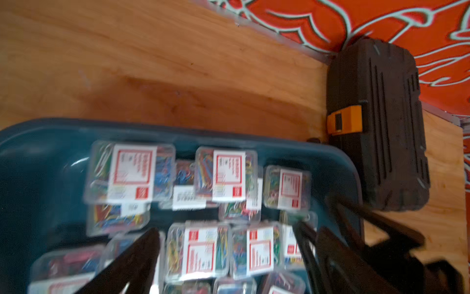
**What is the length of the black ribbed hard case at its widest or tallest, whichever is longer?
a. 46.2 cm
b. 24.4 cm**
b

